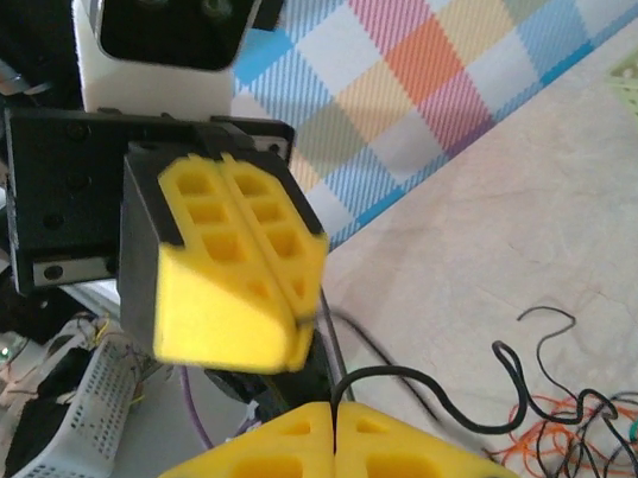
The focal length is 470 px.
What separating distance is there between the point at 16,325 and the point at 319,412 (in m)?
1.383

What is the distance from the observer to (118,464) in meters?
0.647

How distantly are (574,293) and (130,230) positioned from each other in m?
0.361

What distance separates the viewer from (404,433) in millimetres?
75

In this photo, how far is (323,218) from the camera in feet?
2.451

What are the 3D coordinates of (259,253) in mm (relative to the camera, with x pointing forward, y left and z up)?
(123, 16, -4)

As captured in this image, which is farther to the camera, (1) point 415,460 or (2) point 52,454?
(2) point 52,454

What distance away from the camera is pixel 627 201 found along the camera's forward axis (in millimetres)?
407

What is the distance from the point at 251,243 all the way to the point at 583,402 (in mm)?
292

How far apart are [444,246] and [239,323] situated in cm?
45.2

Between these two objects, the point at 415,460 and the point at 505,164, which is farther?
the point at 505,164

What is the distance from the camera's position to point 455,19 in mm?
646

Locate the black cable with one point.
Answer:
[410, 374]

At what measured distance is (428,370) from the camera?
418mm

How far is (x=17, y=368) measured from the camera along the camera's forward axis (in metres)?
1.167

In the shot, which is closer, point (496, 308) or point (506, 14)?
point (496, 308)

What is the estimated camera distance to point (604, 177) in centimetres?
44.8

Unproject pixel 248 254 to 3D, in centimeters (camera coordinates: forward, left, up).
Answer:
(12.2, 1.8, -0.4)
